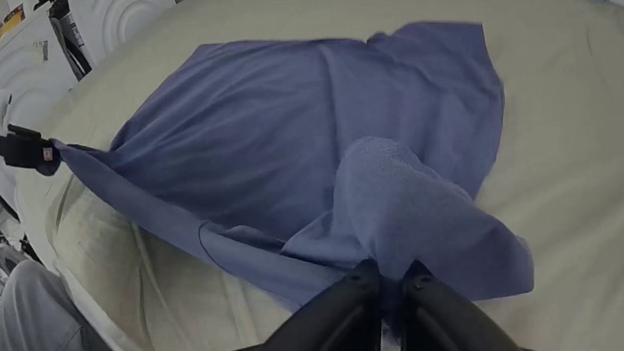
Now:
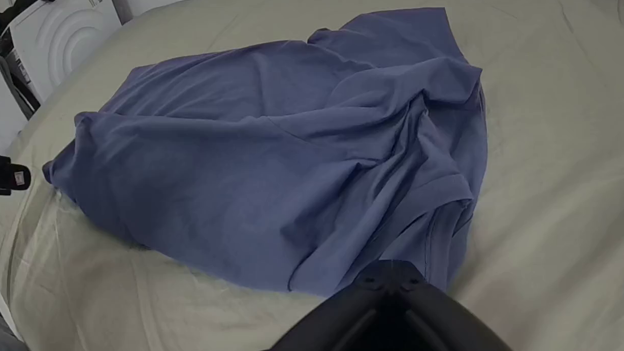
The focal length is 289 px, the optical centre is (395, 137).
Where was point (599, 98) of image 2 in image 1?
[602, 112]
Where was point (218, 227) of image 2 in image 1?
[295, 174]
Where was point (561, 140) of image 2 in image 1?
[563, 142]
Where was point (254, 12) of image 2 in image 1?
[312, 7]
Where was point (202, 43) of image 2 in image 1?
[265, 30]
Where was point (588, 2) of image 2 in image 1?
[614, 26]
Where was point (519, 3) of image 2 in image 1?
[549, 23]
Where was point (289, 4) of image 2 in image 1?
[344, 3]
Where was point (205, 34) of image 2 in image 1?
[267, 22]
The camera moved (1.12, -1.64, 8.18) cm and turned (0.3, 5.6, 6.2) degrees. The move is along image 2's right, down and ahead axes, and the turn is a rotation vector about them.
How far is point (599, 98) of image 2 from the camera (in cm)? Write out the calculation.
Match in image 1: (602, 112)
Lens distortion: too large to triangulate
Depth ≈ 29.2 cm
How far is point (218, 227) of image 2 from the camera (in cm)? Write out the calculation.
Match in image 1: (295, 174)
Lens distortion: too large to triangulate
Depth ≈ 18.5 cm
